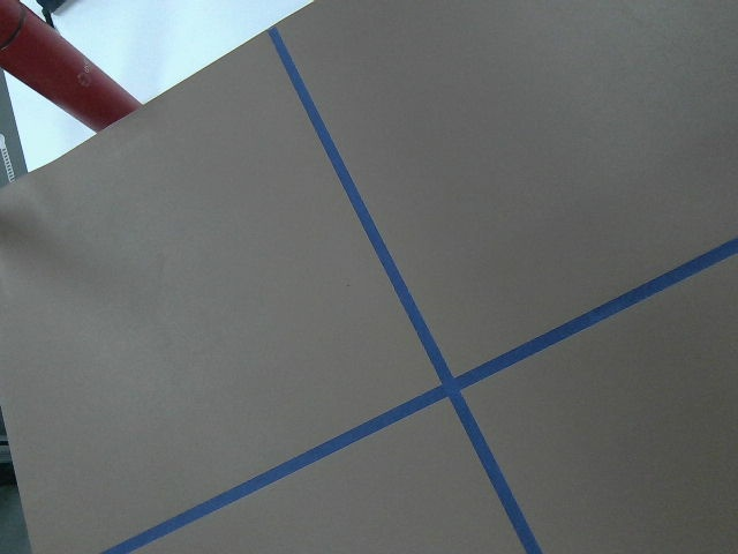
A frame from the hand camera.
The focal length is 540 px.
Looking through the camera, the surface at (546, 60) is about 45.9 centimetres away.
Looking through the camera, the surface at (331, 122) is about 49.7 centimetres away.
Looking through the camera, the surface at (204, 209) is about 50.8 centimetres away.
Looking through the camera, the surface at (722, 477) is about 35.5 centimetres away.
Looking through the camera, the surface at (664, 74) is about 43.1 centimetres away.
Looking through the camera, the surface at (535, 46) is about 46.5 centimetres away.
